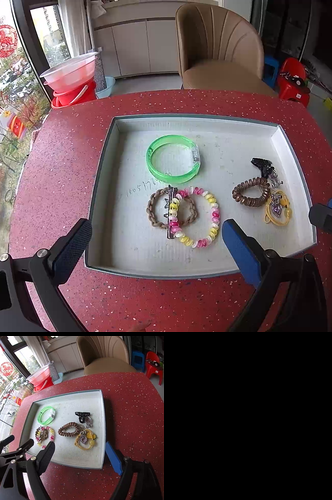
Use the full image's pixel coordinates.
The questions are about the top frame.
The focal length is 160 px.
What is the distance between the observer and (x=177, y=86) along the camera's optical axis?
51.89 inches

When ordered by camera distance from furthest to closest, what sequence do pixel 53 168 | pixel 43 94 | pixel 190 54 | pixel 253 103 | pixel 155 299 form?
1. pixel 43 94
2. pixel 190 54
3. pixel 253 103
4. pixel 53 168
5. pixel 155 299

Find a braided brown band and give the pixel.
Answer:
(155, 222)

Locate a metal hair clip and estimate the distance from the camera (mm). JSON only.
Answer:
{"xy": [170, 232], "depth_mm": 160}

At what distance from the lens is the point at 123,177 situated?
20.9 cm

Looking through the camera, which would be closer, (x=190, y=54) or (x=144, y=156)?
(x=144, y=156)

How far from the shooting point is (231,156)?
0.23 m

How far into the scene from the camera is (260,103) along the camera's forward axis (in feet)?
1.05

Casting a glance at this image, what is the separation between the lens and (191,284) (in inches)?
5.51

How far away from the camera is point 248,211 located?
0.596 ft

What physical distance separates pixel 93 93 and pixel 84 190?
923 mm

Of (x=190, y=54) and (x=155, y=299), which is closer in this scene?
(x=155, y=299)

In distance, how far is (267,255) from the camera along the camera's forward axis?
0.06 metres

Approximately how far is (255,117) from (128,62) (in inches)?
54.98

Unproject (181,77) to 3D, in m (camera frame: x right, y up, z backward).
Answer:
(0.079, 0.432, -0.678)

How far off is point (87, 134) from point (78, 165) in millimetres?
67

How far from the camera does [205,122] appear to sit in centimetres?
24.0

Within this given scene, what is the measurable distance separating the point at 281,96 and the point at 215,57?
3.014ft

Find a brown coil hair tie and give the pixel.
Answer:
(252,195)

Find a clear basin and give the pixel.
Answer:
[71, 82]

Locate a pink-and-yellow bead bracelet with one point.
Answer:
(214, 217)

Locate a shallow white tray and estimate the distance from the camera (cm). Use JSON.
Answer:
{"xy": [206, 122], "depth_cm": 24.0}

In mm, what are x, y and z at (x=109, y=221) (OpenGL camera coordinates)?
(-69, -68, -177)
